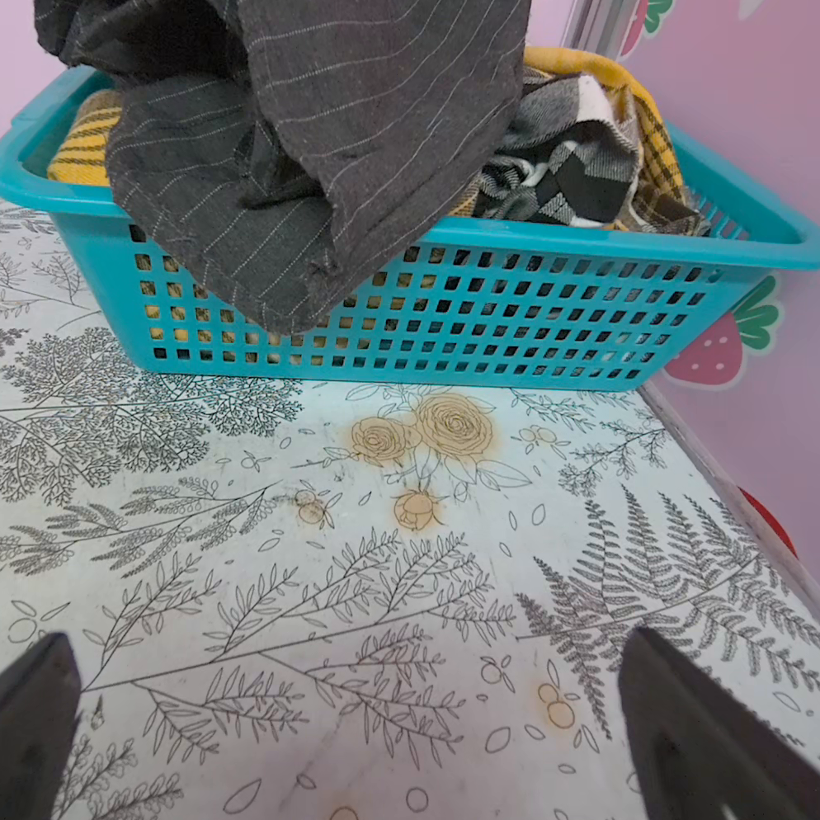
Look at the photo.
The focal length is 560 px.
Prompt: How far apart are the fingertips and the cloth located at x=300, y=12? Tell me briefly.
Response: Around 0.169 m to the cloth located at x=300, y=12.

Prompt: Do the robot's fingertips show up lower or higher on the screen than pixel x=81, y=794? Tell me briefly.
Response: The robot's fingertips are higher in the photo.

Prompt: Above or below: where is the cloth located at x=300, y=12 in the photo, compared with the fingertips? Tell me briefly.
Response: The cloth located at x=300, y=12 appears above the fingertips in the photo.

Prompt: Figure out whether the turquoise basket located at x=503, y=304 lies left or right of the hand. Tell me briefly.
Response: right

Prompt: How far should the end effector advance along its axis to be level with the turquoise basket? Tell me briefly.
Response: The turquoise basket: 0.175 m.

